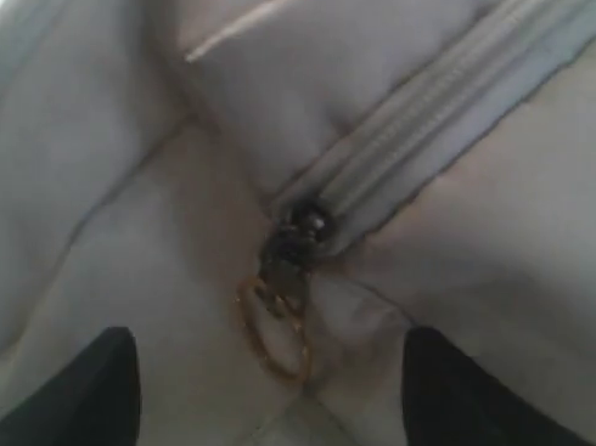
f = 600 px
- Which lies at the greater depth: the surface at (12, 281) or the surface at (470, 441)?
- the surface at (12, 281)
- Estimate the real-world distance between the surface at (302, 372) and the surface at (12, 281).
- ~7.4 centimetres
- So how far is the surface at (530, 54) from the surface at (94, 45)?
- ~8.6 centimetres
